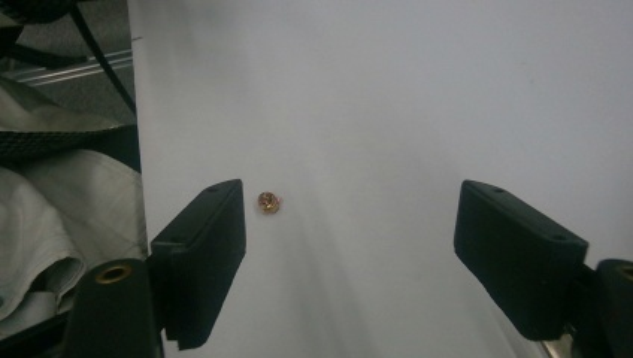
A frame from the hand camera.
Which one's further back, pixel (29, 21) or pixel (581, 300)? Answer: pixel (29, 21)
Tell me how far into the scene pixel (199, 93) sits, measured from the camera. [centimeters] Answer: 24.5 cm
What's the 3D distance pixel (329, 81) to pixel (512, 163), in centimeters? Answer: 14.2 cm
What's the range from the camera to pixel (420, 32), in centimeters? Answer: 27.5 cm
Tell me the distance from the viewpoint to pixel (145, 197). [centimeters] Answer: 20.7 cm
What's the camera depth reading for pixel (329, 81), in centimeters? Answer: 25.0 cm
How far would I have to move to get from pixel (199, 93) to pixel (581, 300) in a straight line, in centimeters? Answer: 24.6 cm
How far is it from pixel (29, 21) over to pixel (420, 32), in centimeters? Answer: 33.5 cm
